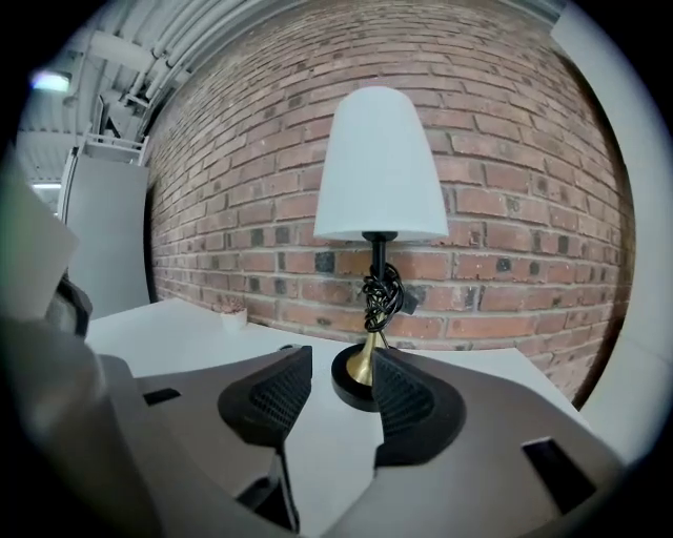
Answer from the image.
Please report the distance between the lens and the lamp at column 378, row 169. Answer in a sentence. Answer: The distance between the lens and the lamp at column 378, row 169 is 5.0 inches.
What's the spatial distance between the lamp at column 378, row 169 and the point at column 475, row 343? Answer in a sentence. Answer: Taking depth into account, the lamp at column 378, row 169 and the point at column 475, row 343 are 14.1 inches apart.
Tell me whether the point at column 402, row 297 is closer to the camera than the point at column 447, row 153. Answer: Yep.
